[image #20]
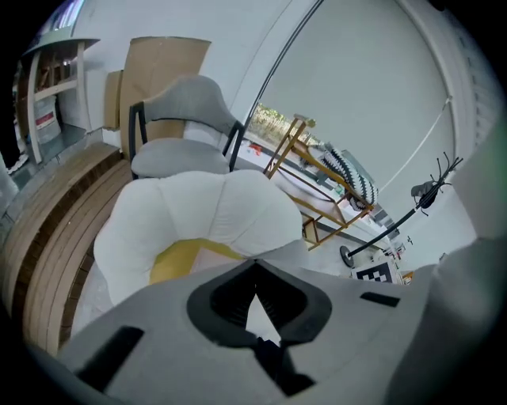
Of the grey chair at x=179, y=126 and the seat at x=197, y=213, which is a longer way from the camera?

the grey chair

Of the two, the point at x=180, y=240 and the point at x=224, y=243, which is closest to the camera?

the point at x=180, y=240

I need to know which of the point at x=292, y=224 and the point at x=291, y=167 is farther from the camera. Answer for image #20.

the point at x=291, y=167

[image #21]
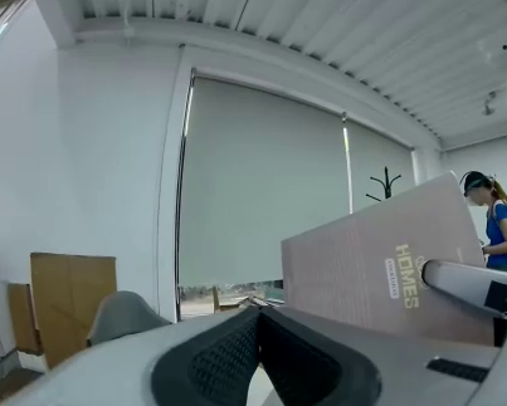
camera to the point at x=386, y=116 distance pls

approx. 2.102 meters

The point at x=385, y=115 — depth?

approx. 2.084 meters

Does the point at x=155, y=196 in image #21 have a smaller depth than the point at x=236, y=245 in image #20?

no

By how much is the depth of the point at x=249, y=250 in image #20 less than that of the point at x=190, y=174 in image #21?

0.843 meters

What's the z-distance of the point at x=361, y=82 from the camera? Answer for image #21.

approx. 1.876 meters

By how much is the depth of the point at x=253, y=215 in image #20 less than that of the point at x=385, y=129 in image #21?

1.670 meters

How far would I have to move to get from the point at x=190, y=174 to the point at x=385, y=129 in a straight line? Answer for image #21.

approx. 2.522 meters

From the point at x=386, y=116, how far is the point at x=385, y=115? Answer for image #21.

approx. 0.039 meters

